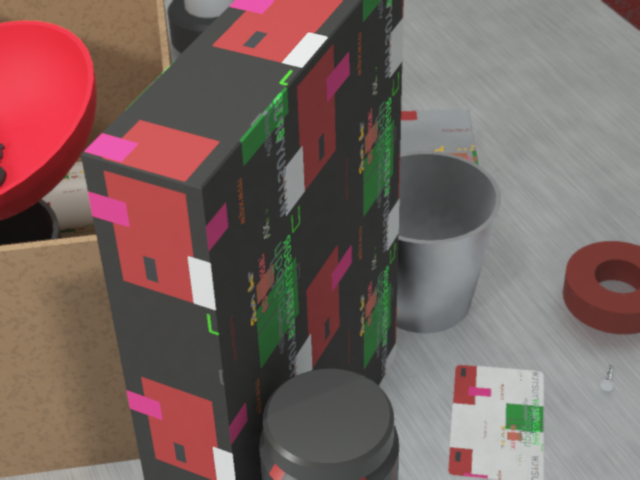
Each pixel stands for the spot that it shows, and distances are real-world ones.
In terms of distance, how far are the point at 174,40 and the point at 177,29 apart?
16 millimetres

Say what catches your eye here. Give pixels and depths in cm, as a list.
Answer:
- card (497, 424): 72.0 cm

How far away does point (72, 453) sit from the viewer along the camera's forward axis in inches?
27.40

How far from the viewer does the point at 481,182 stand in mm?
763

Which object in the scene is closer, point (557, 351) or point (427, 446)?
point (427, 446)

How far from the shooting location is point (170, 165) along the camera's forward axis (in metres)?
0.455

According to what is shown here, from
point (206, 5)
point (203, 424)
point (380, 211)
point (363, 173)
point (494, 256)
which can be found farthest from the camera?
point (206, 5)

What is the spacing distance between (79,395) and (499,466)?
9.48 inches

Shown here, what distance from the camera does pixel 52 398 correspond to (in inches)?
26.14

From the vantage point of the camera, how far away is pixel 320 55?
0.516m

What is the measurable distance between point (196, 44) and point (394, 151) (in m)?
0.163

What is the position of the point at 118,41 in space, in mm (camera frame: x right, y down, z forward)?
(-143, -141, 863)

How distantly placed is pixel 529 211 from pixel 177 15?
0.349m

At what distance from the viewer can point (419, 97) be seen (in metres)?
0.977

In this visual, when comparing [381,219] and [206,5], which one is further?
[206,5]

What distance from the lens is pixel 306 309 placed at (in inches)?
23.06

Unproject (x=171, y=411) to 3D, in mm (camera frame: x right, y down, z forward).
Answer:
(-67, 77, 546)

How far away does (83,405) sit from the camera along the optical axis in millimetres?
671
